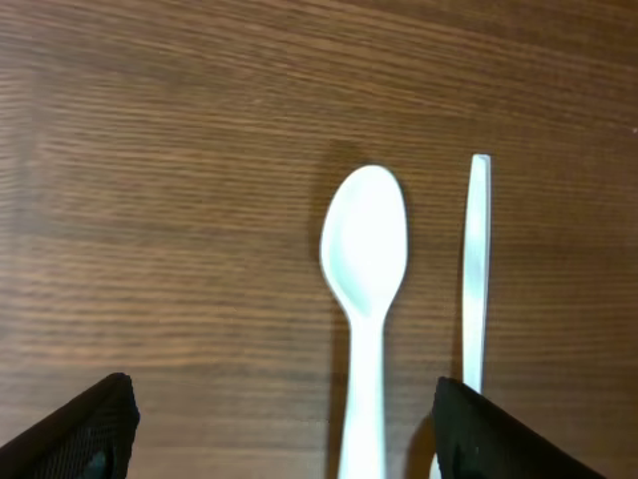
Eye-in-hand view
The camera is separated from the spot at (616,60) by 199mm.
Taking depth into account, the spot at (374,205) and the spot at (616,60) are 135mm apart.
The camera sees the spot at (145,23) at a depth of 147mm.
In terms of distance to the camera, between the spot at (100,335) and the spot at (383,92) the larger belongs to the spot at (383,92).
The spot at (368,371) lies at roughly 163mm from the camera.
